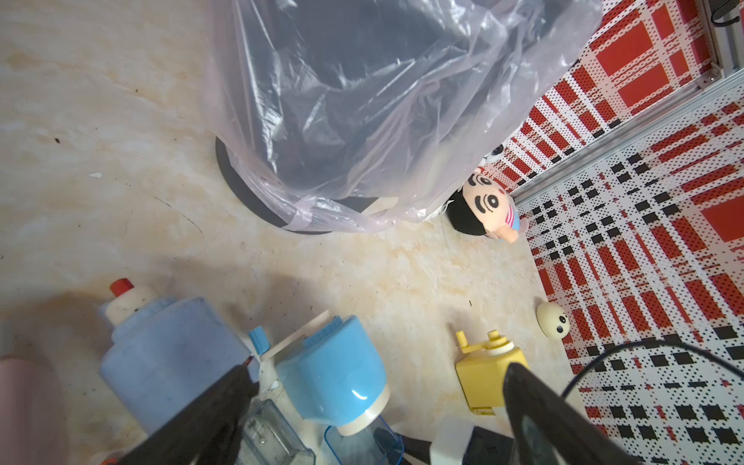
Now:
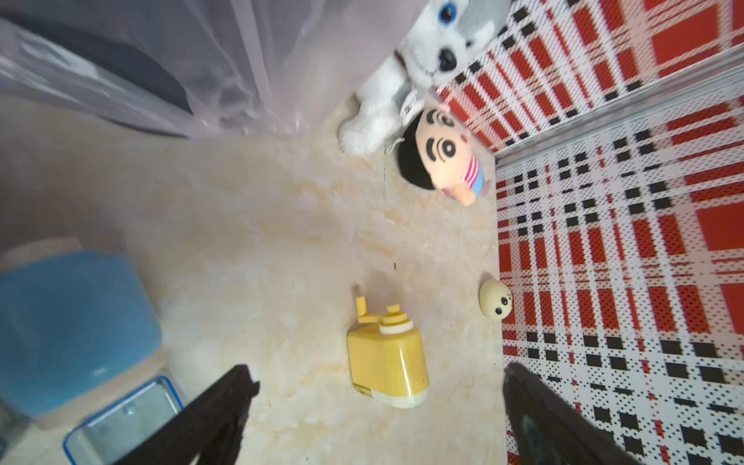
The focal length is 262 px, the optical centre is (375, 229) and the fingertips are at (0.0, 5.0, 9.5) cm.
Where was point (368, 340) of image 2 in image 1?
[480, 364]
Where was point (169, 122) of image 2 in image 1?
[361, 226]
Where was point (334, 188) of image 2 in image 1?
[416, 248]
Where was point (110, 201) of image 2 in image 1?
[301, 285]
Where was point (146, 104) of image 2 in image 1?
[354, 219]
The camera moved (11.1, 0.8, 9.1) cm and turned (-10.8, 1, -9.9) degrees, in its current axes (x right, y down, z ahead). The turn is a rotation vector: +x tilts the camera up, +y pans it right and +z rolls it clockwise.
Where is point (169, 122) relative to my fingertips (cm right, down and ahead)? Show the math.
Match in image 1: (361, 226)
Lens distortion: small
With the camera's turn undone = (361, 226) rotated by (10.8, -1, 9.9) degrees = (361, 173)
Parallax in x = 361 - 169 = 192 px
Pixels from centre = 361 - 375 = -14 px
Depth = (focal length × move right - pixels from centre × move ahead) / parallax = (262 × 11.1 - (-14) × 9.1) / 192 = (2908.2 - (-127.4)) / 192 = 3035.6 / 192 = 15.8 cm
Right of the camera ≈ -12.5 cm
Down from the camera ≈ -6.1 cm
From the fingertips = (right, down, depth) - fingertips = (-12.5, -6.1, 15.8) - (0.0, 5.0, 9.5) = (-12.5, -11.1, 6.3) cm
Between the fingers? no
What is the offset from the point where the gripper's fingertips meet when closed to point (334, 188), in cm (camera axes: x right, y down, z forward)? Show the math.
Match in image 1: (416, 248)
Lens distortion: small
With the camera's turn undone = (416, 248) rotated by (10.8, -1, 9.9) degrees = (412, 205)
Parallax in x = 412 - 334 = 78 px
Pixels from centre = 412 - 375 = 37 px
Depth = (focal length × move right - pixels from centre × move ahead) / parallax = (262 × 11.1 - 37 × 9.1) / 78 = (2908.2 - 336.7) / 78 = 2571.5 / 78 = 33.0 cm
Right of the camera ≈ -5.1 cm
Down from the camera ≈ -4.8 cm
From the fingertips = (right, down, depth) - fingertips = (-5.1, -4.8, 33.0) - (0.0, 5.0, 9.5) = (-5.1, -9.8, 23.5) cm
Between the fingers? no
